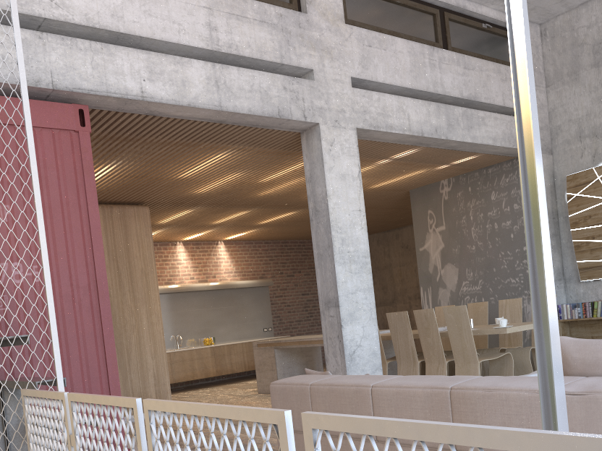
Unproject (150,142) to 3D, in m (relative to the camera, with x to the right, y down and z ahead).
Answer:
(-1.58, -0.86, 6.93)

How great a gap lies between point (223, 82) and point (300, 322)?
10588 mm

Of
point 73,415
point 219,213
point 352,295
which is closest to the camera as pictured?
point 73,415

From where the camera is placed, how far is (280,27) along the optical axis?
6.83 m

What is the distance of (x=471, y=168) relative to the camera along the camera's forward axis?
1013cm

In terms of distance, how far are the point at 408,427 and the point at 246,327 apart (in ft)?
44.6

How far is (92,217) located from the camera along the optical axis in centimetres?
534

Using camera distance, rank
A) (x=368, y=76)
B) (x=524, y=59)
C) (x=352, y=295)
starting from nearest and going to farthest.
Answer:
(x=524, y=59), (x=352, y=295), (x=368, y=76)

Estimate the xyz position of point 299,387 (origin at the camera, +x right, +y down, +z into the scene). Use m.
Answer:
(-0.01, 1.15, 4.40)

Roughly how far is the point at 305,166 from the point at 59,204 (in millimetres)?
2790

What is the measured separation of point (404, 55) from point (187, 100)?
3.10 m

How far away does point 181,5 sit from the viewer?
20.2 ft

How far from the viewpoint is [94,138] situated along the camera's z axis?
6.65m

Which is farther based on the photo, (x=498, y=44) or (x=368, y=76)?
(x=498, y=44)

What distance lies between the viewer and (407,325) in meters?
7.83

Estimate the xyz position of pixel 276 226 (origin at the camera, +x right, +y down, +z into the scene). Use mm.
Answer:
(-536, 36, 13842)

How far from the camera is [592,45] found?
30.4 ft

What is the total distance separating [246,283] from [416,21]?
25.6 feet

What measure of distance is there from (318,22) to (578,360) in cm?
505

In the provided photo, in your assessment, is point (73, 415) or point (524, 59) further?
point (73, 415)

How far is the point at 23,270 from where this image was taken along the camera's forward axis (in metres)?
4.93

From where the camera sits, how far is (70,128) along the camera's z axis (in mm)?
5385

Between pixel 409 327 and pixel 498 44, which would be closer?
pixel 409 327
